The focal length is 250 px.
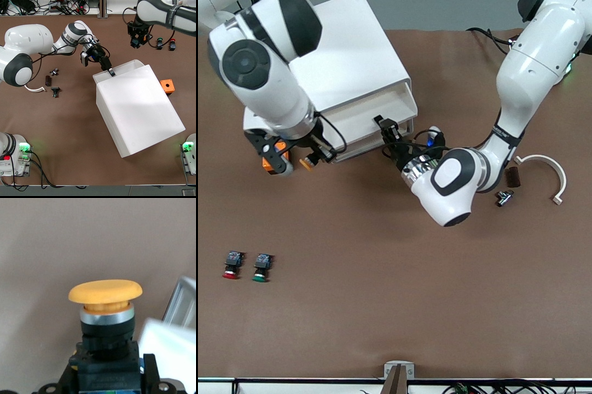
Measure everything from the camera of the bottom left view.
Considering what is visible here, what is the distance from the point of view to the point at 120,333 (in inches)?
5.33

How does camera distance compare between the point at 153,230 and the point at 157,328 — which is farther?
the point at 153,230

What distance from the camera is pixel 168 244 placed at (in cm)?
42.4

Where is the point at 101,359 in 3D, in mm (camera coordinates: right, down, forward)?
(2, 34, 138)

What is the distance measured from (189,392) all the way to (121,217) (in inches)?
11.59

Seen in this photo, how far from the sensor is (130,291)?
0.444 feet

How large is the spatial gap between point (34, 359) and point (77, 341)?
0.093 metres

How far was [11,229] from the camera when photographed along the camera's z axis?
17.25 inches

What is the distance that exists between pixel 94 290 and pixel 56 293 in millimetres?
340

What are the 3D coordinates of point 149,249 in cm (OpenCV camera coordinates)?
(9.1, -8.2, 43.0)

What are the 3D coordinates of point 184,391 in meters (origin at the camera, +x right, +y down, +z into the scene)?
(0.042, 0.046, 0.119)

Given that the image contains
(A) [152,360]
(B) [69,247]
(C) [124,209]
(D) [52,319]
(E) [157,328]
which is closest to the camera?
(A) [152,360]

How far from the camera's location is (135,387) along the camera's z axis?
0.133m

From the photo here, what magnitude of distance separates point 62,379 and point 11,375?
44.8cm

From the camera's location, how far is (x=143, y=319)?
1.543 ft

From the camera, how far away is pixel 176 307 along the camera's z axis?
42.0 centimetres

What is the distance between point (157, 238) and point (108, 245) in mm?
87

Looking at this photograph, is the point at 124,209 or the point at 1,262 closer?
the point at 124,209

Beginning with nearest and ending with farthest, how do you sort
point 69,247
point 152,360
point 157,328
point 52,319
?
1. point 152,360
2. point 157,328
3. point 69,247
4. point 52,319

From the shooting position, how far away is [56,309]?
0.481 metres

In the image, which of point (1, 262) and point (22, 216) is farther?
point (1, 262)

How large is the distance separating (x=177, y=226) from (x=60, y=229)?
0.203 metres

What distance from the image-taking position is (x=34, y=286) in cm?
47.0
